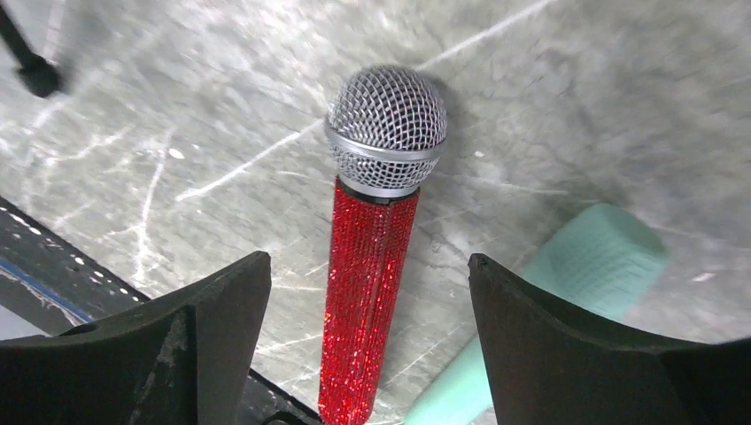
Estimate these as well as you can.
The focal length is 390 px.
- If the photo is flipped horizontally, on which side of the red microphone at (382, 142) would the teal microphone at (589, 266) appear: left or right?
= left
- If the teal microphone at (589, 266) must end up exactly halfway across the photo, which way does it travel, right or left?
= left
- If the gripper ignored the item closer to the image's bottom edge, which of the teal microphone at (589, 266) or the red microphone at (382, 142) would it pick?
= the red microphone
